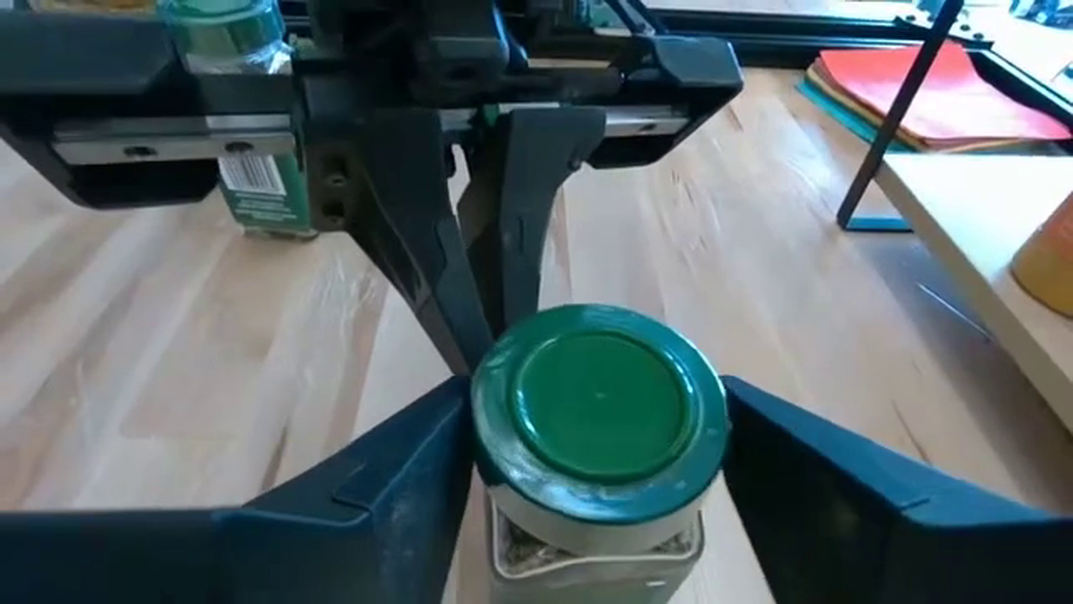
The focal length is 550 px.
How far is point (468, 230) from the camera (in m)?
0.163
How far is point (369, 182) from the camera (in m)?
0.124
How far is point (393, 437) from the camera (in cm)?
7.7
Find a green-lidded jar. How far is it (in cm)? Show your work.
Position in the image: (601, 421)
Endpoints: (476, 430), (728, 430)
Size in pixels = 728 − 476 = 252 px
Physical size ≈ 4.1 cm
Depth = focal length × physical size ÷ size in pixels = 550 × 4.1 ÷ 252 = 8.9 cm
